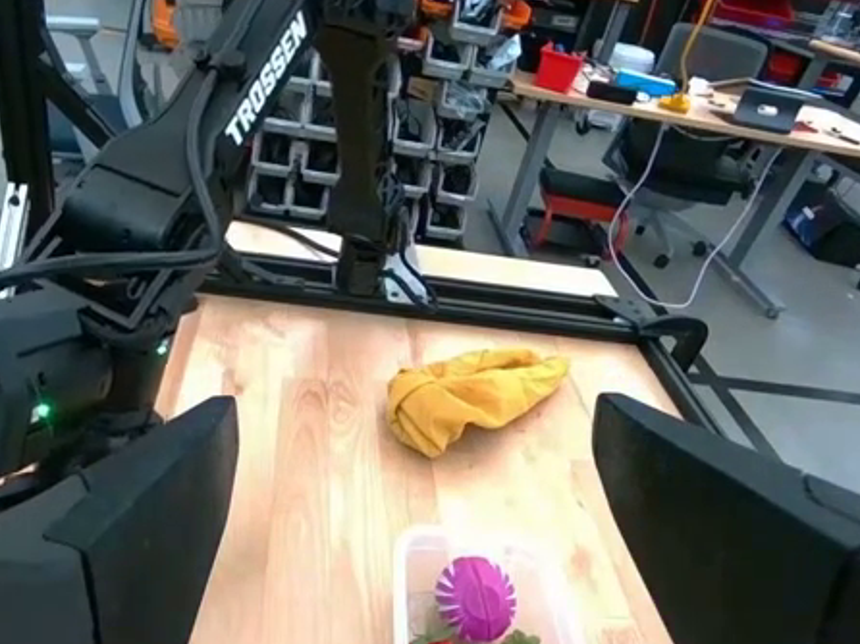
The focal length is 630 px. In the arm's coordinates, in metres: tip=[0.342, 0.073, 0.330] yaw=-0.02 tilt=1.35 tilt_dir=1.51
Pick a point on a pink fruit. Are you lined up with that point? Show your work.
Pink fruit: at (477, 600)
Going straight down, the gripper lands: below the image
Gap right in the image ≈ 0.117 m
Gap up in the image ≈ 0.159 m
Image right, in the arm's axes = (cos(yaw), sin(yaw)) = (cos(-0.02), sin(-0.02)) = (1.000, -0.020)
Image up, in the arm's axes = (-sin(yaw), cos(yaw)) = (0.020, 1.000)
Move = gap right × image right + gap up × image up = 0.117 × (1.000, -0.020) + 0.159 × (0.020, 1.000) = (0.120, 0.157) m
New position = tip + move = (0.342, 0.073) + (0.120, 0.157) = (0.462, 0.230) m
Distance to move = √(0.120² + 0.157²) = 0.198 m
Lined up (within 0.02 m)? 0.198 ≥ 0.02, so no
